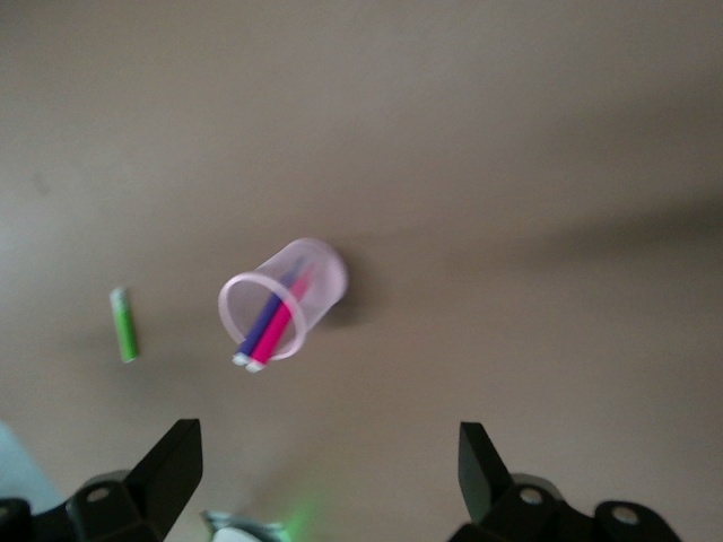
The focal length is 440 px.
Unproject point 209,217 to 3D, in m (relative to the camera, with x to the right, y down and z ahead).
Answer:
(-0.181, -0.065, 0.509)

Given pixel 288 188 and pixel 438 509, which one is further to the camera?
pixel 438 509

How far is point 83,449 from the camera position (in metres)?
0.95

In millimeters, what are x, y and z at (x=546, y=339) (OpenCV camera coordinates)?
(169, 62, 405)

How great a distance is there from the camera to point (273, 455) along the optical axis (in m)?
0.66

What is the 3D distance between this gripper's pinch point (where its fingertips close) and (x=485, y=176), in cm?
26.9

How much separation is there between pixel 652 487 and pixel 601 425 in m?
0.08

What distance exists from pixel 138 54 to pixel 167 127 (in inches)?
2.95

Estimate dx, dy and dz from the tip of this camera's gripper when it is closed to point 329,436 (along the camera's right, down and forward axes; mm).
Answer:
(-37, 162, 426)

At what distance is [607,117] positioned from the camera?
313 mm

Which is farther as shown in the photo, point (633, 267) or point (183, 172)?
point (183, 172)

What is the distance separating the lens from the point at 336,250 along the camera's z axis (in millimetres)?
456

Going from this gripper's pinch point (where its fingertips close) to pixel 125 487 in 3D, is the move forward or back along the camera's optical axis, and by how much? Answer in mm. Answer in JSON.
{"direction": "back", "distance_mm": 53}

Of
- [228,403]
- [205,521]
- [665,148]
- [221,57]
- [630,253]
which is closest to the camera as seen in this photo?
[665,148]

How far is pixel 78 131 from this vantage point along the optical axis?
1.764 feet

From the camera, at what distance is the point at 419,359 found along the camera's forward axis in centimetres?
47.3

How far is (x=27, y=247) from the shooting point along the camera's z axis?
0.69 meters

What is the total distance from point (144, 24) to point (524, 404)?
544 mm

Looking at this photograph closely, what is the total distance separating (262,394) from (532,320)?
0.38 m

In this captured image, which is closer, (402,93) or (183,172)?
(402,93)

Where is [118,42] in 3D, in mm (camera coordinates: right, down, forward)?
(-260, -243, 457)

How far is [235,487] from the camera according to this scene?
74.9cm

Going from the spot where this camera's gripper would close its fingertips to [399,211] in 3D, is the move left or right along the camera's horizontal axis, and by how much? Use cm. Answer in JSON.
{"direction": "right", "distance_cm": 4.3}

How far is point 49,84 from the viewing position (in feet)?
1.72

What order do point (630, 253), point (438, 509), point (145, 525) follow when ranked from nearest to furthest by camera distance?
1. point (145, 525)
2. point (630, 253)
3. point (438, 509)

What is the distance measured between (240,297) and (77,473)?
93.0 cm

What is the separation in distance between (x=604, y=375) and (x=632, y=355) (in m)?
0.03
